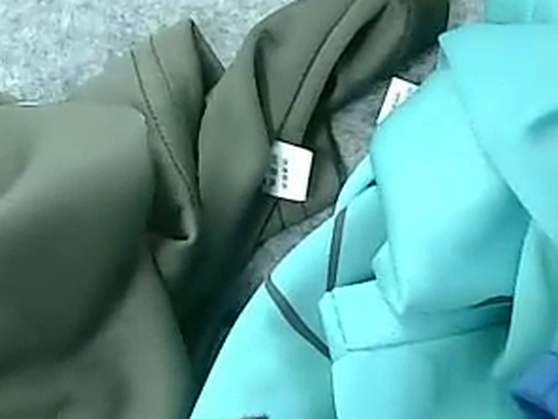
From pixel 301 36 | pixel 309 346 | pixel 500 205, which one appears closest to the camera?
pixel 500 205

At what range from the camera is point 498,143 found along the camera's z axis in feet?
0.594

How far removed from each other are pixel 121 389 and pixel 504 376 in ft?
0.304

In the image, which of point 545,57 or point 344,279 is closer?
point 545,57

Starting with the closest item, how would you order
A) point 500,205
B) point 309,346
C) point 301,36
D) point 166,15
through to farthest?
point 500,205
point 309,346
point 301,36
point 166,15

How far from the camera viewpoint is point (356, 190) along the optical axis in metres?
0.211

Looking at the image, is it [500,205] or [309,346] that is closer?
[500,205]

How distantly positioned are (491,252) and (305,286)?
1.86 inches

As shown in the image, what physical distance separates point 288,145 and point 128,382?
0.076m

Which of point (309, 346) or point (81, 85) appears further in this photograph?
point (81, 85)

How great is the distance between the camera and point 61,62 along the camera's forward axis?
269 mm

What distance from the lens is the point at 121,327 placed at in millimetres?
208

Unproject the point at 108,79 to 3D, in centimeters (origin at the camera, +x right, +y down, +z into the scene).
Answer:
(-4.8, -3.6, 24.7)

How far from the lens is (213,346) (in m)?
0.226

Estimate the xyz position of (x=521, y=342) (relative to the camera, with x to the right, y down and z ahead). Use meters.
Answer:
(0.054, 0.029, 0.184)

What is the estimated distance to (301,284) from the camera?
0.208 meters

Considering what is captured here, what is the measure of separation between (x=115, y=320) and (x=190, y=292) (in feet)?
0.073

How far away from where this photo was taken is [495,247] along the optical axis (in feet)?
0.610

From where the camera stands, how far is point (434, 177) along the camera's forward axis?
190mm

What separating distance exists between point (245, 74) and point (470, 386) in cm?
10.0

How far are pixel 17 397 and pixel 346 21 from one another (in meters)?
0.126

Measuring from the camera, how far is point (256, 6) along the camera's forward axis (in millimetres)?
262

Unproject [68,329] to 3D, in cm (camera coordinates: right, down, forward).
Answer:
(-4.9, 2.8, 20.0)
